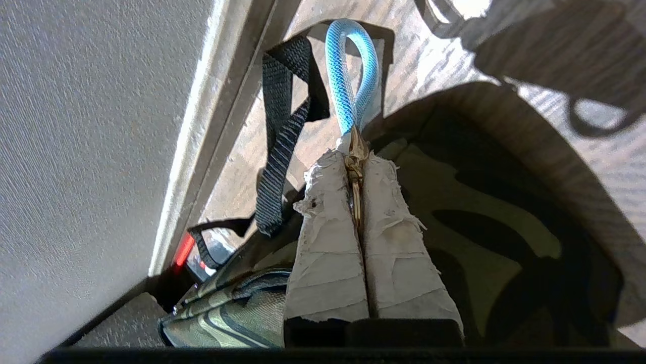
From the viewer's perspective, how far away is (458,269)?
14.7 cm

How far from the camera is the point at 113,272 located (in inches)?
18.96

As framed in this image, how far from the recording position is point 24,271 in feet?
0.943

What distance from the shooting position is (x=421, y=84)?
0.233 meters

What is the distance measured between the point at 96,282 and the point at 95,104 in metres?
0.365

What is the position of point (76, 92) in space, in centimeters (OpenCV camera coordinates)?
(-13.9, -5.0, 18.0)

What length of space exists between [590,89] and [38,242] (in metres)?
0.411

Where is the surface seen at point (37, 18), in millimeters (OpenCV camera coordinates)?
(-122, -70, 137)

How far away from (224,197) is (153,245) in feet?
0.521

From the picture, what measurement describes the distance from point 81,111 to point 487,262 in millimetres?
241

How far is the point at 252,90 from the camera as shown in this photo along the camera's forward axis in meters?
0.313

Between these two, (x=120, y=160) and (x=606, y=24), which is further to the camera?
(x=120, y=160)

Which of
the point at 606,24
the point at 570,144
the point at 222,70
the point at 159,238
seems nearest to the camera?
the point at 606,24

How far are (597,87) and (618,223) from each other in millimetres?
99

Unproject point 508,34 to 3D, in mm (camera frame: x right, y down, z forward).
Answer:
(108, -87, 188)

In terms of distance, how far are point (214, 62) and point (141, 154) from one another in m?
0.110

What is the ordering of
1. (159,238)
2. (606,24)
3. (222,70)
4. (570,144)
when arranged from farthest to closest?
(159,238) → (222,70) → (570,144) → (606,24)

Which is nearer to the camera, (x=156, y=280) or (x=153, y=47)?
(x=153, y=47)

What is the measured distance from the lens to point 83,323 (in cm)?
56.7

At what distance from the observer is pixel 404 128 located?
0.253m

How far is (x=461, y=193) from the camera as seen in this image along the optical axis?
0.180 metres

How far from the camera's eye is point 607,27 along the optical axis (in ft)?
0.538

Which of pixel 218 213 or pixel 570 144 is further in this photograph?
pixel 218 213
